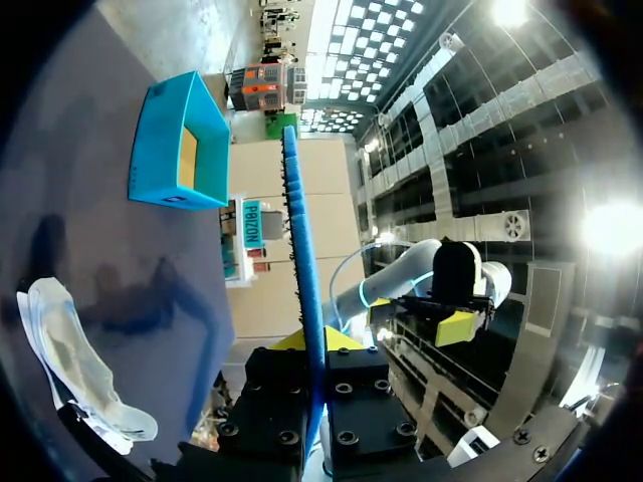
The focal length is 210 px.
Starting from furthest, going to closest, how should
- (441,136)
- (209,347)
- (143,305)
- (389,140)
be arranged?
(389,140) → (441,136) → (209,347) → (143,305)

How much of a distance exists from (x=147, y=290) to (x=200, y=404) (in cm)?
41.3

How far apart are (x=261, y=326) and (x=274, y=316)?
187mm

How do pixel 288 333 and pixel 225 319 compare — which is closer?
pixel 225 319

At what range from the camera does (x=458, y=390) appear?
134.27 inches

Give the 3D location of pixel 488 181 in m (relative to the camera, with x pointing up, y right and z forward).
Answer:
(1.267, 3.298, 3.027)

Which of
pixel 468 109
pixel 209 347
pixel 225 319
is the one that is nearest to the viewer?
pixel 209 347

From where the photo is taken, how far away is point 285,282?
2191 millimetres

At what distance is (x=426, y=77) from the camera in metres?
3.678

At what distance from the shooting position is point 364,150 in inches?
288.45

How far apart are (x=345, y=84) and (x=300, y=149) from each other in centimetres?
468.6

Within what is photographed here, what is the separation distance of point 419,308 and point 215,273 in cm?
85.4

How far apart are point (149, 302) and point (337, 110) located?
7.613 m

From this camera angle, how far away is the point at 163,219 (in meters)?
0.461

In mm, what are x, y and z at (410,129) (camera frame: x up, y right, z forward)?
(3345, 2588, 5003)

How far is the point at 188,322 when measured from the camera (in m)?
0.544

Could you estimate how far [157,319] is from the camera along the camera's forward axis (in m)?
0.384

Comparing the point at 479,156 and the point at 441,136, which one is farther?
the point at 441,136

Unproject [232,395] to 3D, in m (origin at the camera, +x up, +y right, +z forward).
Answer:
(-1.903, -1.111, 2.053)

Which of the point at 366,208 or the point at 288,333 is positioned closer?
the point at 288,333

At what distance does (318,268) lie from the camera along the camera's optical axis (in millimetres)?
2314

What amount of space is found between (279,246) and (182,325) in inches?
69.92

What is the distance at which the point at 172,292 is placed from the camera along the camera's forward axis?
0.482 meters
